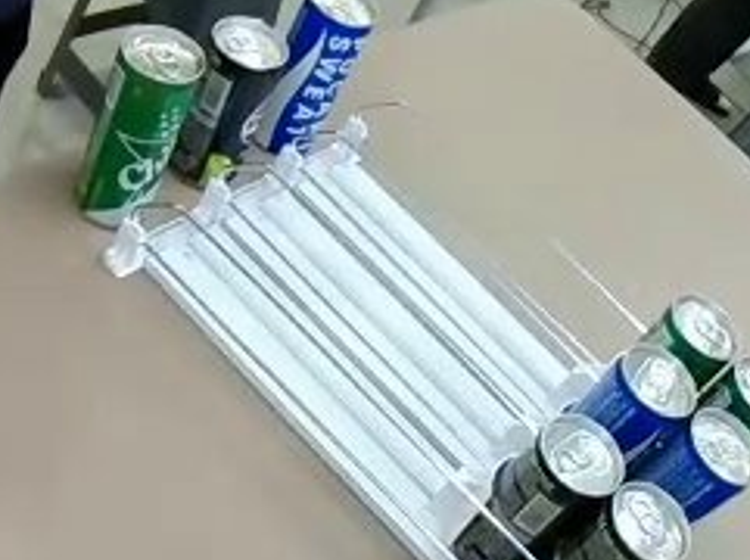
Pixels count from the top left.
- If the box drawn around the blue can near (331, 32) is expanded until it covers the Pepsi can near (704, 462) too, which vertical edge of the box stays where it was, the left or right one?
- Left
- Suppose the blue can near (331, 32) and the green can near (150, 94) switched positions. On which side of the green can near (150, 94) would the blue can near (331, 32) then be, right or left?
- Left
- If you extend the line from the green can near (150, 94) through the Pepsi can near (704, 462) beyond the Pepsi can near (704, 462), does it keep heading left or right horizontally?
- Right
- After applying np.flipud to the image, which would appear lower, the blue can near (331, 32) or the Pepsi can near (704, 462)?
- The blue can
